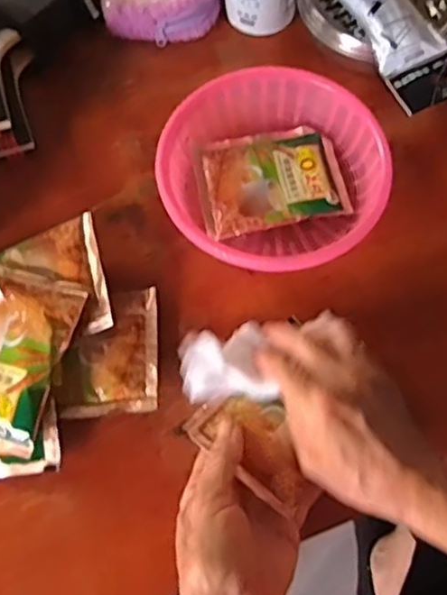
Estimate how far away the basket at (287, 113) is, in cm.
49.4
